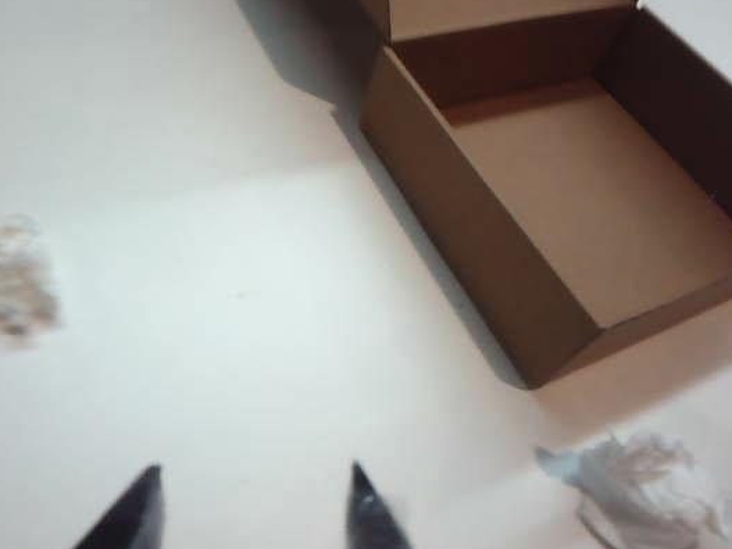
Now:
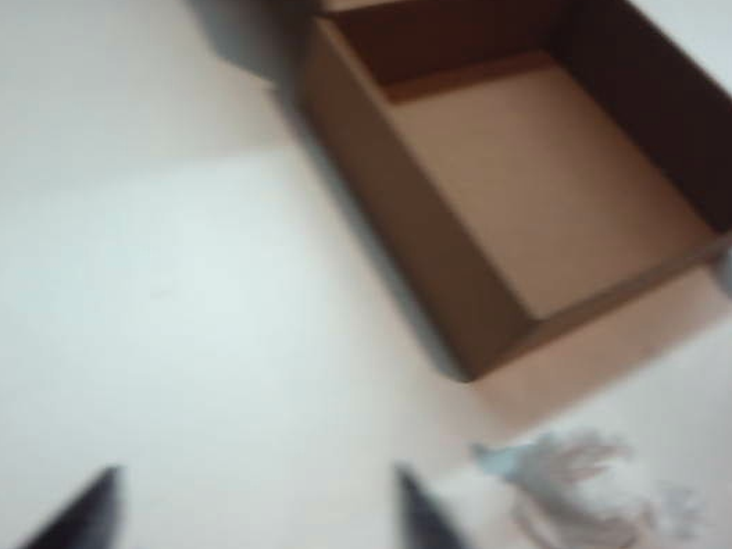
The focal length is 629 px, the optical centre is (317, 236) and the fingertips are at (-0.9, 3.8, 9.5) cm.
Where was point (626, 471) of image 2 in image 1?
[687, 476]
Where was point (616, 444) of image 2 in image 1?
[676, 449]
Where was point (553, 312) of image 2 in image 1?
[615, 321]
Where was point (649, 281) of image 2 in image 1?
[706, 301]
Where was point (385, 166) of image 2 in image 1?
[448, 182]
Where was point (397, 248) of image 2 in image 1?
[458, 261]
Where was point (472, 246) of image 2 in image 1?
[535, 258]
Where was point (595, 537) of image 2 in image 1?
[657, 538]
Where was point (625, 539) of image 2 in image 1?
[687, 543]
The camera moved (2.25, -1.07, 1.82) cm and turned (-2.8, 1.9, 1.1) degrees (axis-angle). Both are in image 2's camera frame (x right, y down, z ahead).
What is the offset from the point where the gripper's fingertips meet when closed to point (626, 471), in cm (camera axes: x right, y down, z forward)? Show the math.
In image 1: (687, 476)
Lens distortion: small
With the camera's turn undone = (687, 476) rotated by (2.8, -1.9, -1.1) degrees = (658, 431)
Parallax in y = 431 - 471 = -40 px
Pixels from centre = 431 - 236 = 195 px
Depth = (focal length × move down - pixels from centre × move ahead) / parallax = (629 × (-1.07) - 195 × 1.82) / (-40) = (-673.03 - 354.9) / (-40) = -1027.93 / (-40) = 25.7 cm
Right of the camera ≈ 12.6 cm
Down from the camera ≈ 9.5 cm
From the fingertips = (right, down, depth) - fingertips = (12.6, 9.5, 25.7) - (-0.9, 3.8, 9.5) = (13.5, 5.7, 16.2) cm
Between the fingers? no
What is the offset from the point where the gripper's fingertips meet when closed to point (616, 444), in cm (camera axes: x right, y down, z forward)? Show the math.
In image 1: (676, 449)
Lens distortion: small
With the camera's turn undone = (676, 449) rotated by (2.8, -1.9, -1.1) degrees = (647, 405)
Parallax in y = 405 - 444 = -39 px
Pixels from centre = 405 - 236 = 169 px
Depth = (focal length × move down - pixels from centre × move ahead) / parallax = (629 × (-1.07) - 169 × 1.82) / (-39) = (-673.03 - 307.58) / (-39) = -980.61 / (-39) = 25.1 cm
Right of the camera ≈ 11.9 cm
Down from the camera ≈ 8.2 cm
From the fingertips = (right, down, depth) - fingertips = (11.9, 8.2, 25.1) - (-0.9, 3.8, 9.5) = (12.8, 4.4, 15.6) cm
Between the fingers? no
